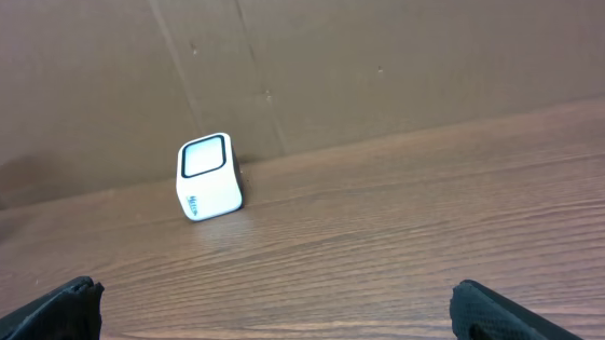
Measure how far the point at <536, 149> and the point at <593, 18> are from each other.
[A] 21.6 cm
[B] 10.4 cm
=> A
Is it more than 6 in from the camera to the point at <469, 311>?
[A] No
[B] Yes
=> A
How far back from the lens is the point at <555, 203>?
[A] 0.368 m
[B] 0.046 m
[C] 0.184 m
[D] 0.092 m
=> A
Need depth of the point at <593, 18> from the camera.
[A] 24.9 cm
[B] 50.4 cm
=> B
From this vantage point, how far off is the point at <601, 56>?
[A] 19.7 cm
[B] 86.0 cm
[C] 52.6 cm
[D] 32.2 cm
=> C
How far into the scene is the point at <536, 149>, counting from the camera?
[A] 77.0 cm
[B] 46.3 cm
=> B
